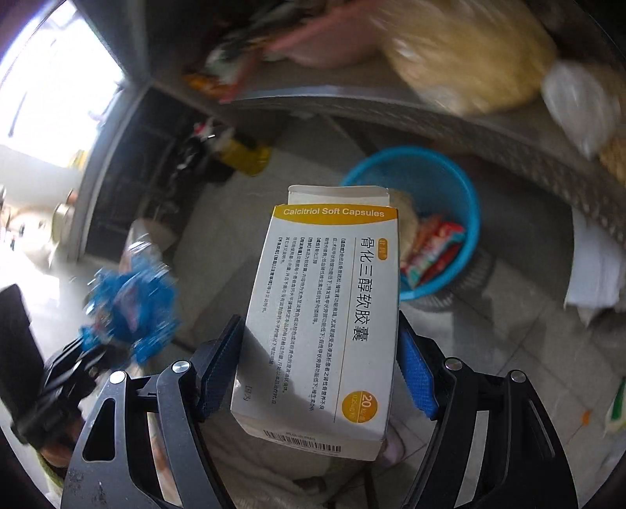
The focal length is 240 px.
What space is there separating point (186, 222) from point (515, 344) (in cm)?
166.4

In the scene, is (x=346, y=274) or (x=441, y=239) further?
(x=441, y=239)

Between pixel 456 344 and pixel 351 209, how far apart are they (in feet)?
1.45

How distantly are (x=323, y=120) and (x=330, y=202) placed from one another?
853mm

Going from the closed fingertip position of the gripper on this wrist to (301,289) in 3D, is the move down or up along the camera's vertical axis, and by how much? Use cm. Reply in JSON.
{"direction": "up", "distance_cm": 2.2}

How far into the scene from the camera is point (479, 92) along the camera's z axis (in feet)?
0.41

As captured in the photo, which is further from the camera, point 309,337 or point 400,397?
point 400,397

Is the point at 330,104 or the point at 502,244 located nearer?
the point at 330,104

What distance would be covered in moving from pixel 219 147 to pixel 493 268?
3.397 feet

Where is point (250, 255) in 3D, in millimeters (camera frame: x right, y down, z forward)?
(-252, -9, 873)

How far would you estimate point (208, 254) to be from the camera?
42.36 inches

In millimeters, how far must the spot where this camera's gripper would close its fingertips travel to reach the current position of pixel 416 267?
298

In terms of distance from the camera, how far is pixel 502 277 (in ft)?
1.26

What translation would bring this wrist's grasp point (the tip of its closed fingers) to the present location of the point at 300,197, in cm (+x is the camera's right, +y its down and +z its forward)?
(-1.2, -7.2, 1.1)

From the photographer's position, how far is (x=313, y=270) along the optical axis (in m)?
0.11

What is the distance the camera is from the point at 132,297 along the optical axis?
100mm

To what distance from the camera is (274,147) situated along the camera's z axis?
97.5 cm

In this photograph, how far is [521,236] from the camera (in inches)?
14.40

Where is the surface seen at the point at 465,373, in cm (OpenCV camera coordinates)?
(4.9, 3.9, 6.2)

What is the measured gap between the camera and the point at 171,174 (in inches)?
48.37

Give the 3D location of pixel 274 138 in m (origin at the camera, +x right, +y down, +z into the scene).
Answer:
(-0.202, -0.543, 0.990)

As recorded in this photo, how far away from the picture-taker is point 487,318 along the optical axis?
386 mm

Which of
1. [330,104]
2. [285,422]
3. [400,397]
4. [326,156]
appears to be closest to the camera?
[285,422]

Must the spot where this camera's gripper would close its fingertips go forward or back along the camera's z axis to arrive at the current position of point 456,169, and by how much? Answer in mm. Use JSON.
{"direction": "forward", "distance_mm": 158}

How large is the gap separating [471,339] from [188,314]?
120.1 centimetres

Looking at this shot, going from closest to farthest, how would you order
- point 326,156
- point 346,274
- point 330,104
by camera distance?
1. point 346,274
2. point 330,104
3. point 326,156

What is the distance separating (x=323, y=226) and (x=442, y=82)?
6.91 inches
